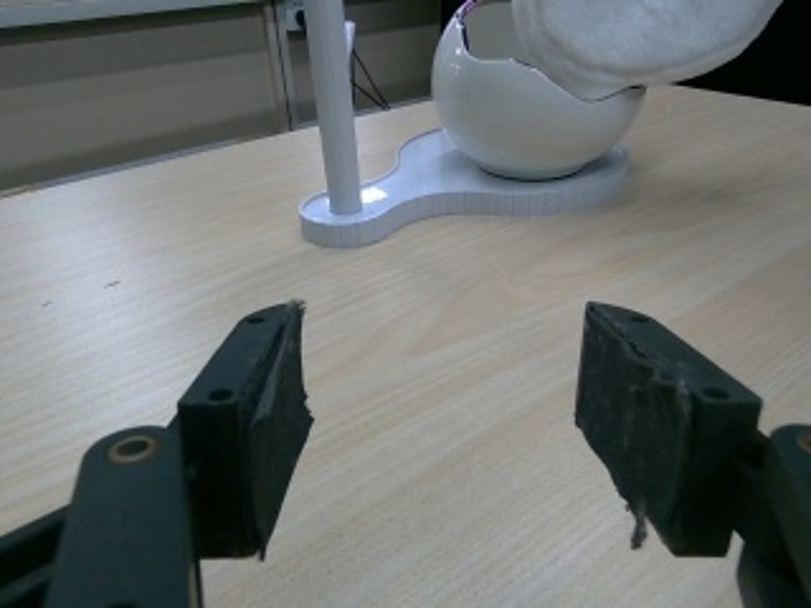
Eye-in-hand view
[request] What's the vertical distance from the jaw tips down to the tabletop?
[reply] 78 millimeters
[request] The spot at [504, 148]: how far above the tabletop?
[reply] 40 millimeters
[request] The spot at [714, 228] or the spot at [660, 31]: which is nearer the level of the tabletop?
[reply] the spot at [714, 228]
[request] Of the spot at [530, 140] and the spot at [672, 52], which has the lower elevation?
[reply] the spot at [530, 140]
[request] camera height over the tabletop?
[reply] 145 millimeters
